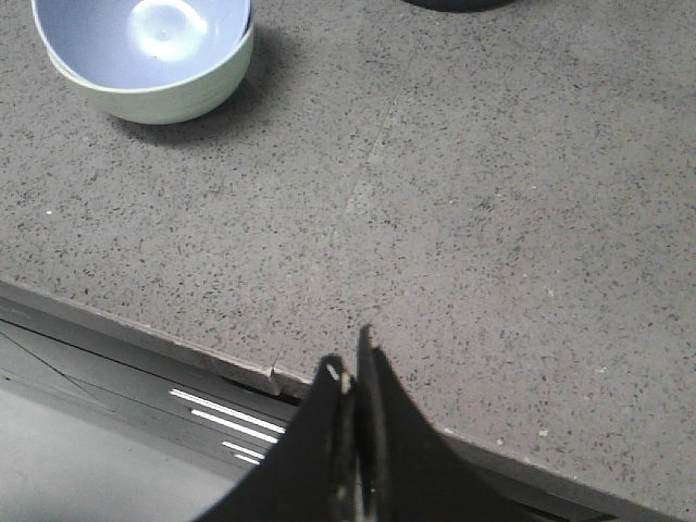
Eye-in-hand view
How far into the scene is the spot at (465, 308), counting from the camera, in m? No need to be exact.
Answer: about 0.30 meters
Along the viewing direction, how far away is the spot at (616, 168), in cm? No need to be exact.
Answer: about 35 centimeters
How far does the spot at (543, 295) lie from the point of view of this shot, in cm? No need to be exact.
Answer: about 31 centimeters
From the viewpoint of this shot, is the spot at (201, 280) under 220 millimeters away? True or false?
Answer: false
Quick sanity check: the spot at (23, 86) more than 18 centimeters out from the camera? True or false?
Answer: true
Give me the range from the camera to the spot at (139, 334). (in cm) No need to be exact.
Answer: about 31 centimeters
